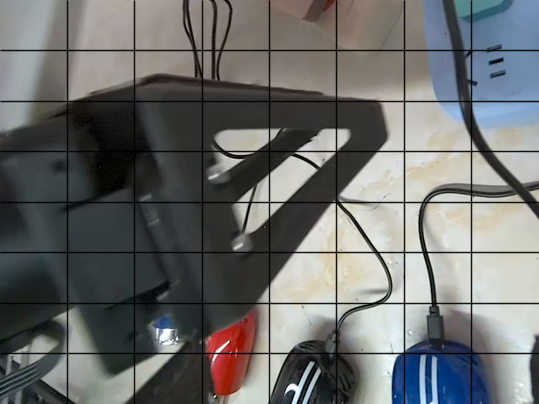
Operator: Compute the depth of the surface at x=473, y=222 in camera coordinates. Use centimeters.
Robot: 21.9
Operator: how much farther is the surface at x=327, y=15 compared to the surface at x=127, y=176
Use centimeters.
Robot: 13.3
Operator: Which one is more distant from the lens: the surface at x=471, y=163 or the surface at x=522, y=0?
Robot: surface at x=471, y=163
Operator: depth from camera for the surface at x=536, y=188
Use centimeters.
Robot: 19.2
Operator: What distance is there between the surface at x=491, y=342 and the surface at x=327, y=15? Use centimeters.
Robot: 21.1
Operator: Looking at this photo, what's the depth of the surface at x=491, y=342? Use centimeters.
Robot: 21.6
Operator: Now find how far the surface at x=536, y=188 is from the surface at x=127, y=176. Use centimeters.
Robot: 19.0
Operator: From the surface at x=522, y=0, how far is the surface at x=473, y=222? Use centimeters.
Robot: 11.5
